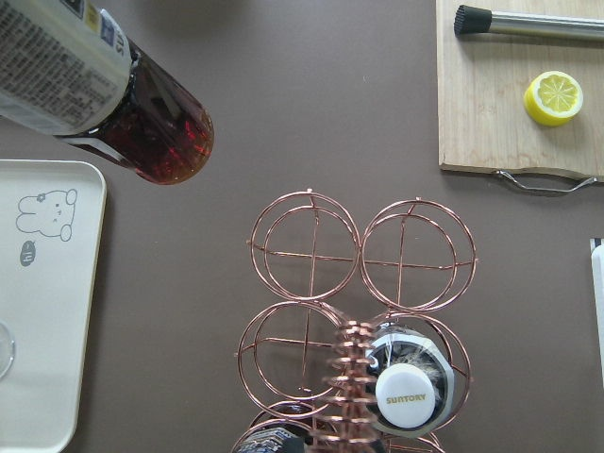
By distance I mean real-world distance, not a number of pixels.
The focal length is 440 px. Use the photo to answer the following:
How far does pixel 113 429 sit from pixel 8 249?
22.2 cm

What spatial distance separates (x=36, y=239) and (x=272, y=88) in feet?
1.029

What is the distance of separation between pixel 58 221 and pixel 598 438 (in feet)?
1.982

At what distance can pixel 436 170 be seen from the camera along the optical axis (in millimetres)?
502

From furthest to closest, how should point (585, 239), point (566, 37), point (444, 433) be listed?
point (566, 37)
point (585, 239)
point (444, 433)

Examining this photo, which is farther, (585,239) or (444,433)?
(585,239)

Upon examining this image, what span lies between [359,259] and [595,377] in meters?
0.270

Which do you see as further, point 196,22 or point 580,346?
point 196,22

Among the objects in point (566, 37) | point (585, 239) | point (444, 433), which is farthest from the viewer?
point (566, 37)

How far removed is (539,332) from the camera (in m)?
0.459

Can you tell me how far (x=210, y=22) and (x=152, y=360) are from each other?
0.407 m

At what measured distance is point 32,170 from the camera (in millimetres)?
492

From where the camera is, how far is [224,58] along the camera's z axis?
0.535 metres

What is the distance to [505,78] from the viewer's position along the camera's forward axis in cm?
51.8

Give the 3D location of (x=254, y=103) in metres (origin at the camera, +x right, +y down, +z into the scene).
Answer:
(-0.057, -0.149, 0.520)

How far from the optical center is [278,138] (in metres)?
0.509

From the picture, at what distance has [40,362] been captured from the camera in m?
0.443

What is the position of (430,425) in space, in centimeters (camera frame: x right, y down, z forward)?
(8.6, 13.2, 29.5)

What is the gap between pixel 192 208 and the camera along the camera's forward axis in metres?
0.487

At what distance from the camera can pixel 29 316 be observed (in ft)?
1.489

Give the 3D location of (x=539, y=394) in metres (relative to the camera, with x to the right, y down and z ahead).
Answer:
(0.240, 0.168, 0.444)

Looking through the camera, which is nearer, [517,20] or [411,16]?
[517,20]

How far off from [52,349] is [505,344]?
0.466 meters
